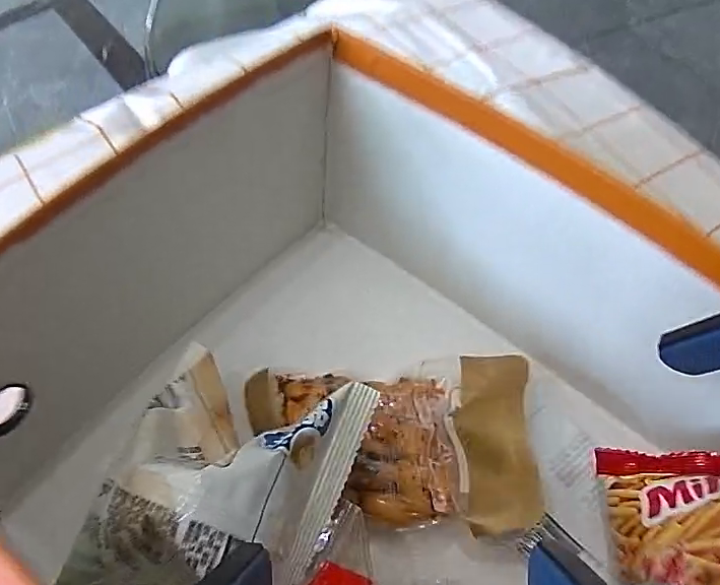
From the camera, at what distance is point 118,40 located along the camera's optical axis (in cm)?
116.2

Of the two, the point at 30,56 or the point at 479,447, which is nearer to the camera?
the point at 479,447

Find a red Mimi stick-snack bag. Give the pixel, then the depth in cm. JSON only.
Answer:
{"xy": [700, 511], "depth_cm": 24.2}

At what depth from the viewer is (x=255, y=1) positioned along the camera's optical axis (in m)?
1.247

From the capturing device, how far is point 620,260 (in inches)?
10.61

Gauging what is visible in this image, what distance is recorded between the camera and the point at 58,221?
0.759 ft

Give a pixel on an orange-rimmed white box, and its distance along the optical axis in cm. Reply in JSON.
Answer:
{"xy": [538, 145], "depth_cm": 26.5}

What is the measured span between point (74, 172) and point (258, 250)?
0.126 meters

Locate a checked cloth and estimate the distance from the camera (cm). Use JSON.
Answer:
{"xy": [498, 45], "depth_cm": 48.4}

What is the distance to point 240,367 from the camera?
0.317m

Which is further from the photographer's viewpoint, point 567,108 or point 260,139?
point 567,108

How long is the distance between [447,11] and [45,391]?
0.385 meters

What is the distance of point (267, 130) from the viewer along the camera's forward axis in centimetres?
30.1

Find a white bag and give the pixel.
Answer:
(193,503)

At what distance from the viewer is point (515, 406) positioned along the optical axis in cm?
29.5

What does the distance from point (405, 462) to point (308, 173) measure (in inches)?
5.58

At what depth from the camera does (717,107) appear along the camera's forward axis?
115.6 centimetres

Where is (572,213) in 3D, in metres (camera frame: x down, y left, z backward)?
(-0.030, -0.078, -0.273)

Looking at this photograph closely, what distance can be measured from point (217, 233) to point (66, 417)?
0.319 feet

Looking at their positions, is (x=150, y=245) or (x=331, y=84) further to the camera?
(x=331, y=84)

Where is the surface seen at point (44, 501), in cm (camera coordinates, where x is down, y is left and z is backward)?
(8.0, 12.6, -27.4)
